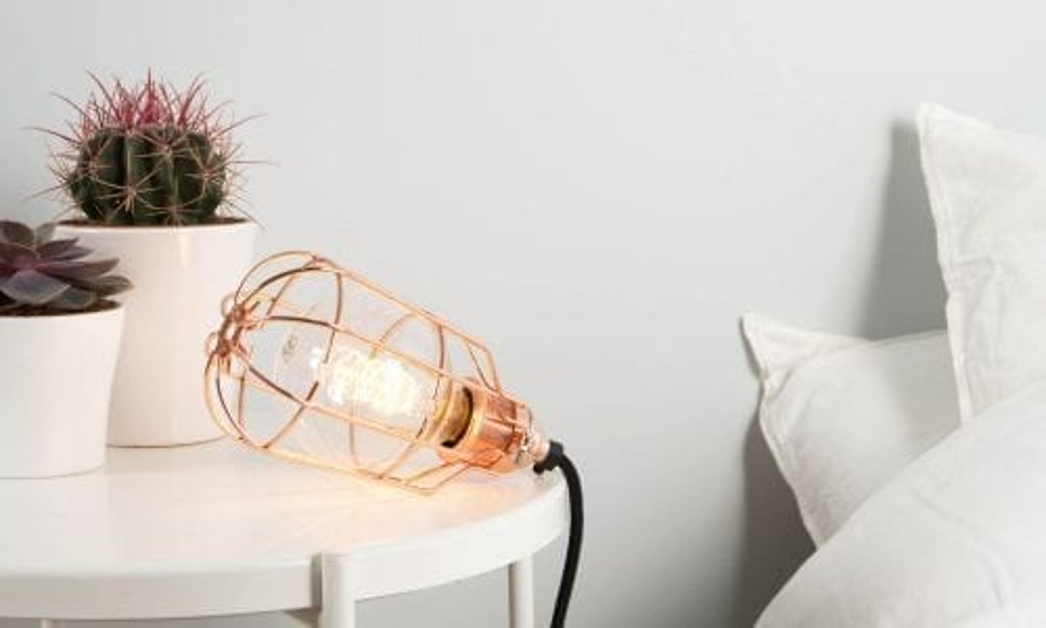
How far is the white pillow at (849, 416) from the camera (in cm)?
151.8
